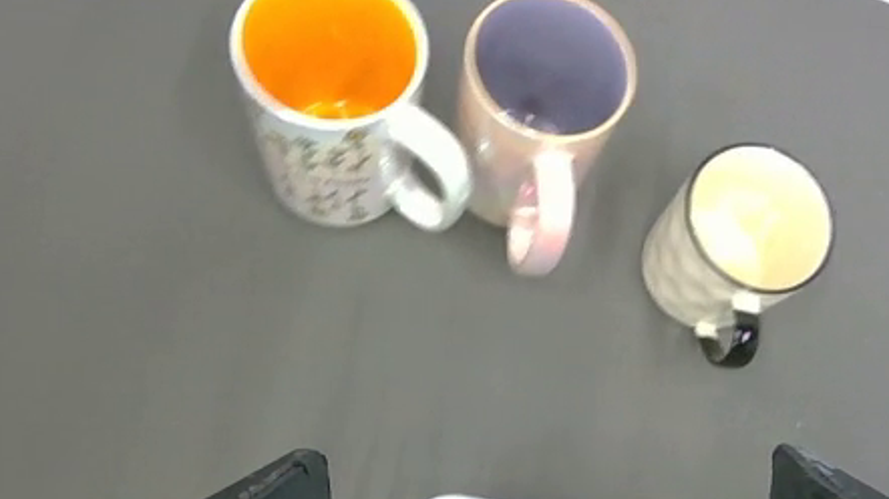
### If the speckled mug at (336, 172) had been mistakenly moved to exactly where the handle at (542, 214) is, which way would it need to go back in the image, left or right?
left

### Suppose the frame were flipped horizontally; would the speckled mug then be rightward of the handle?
yes

